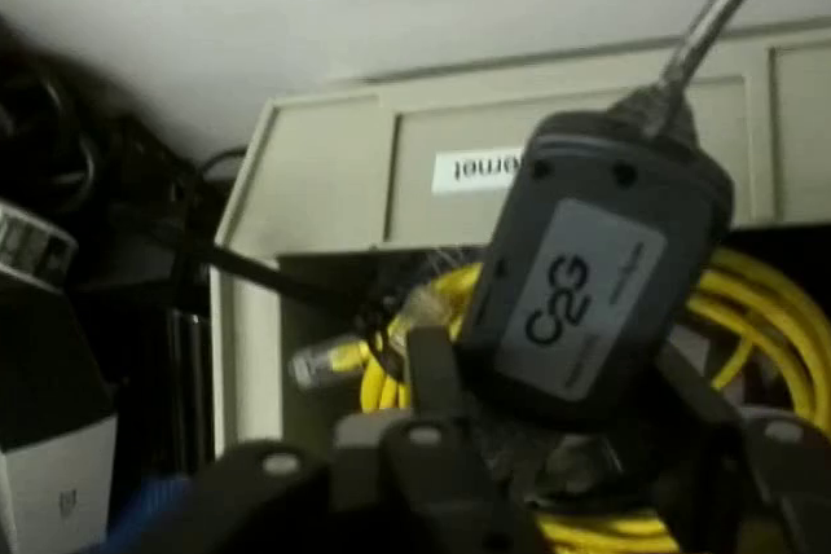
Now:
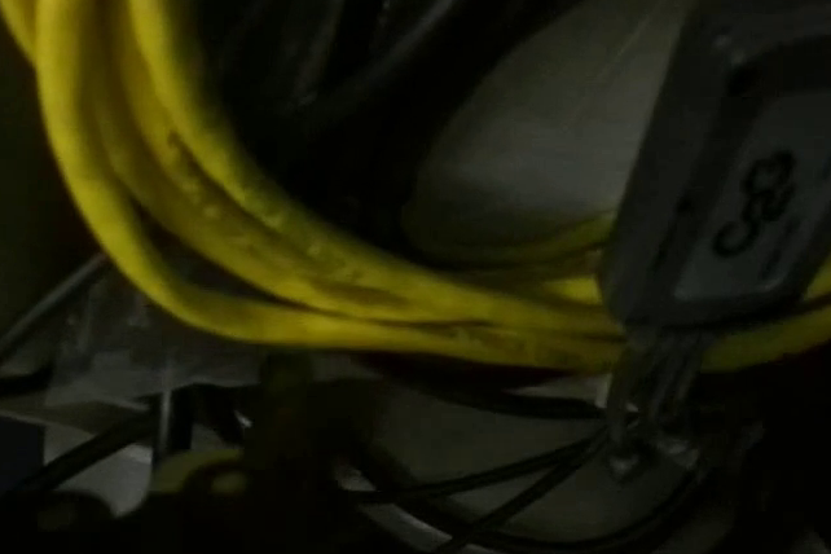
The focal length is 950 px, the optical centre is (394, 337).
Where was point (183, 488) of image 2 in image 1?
on the gripper
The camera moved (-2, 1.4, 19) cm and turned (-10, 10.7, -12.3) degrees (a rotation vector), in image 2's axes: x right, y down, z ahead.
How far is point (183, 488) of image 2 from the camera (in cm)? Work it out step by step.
Match in image 1: it moves with the camera, so can't triangulate
Depth by eye ≈ 11.7 cm
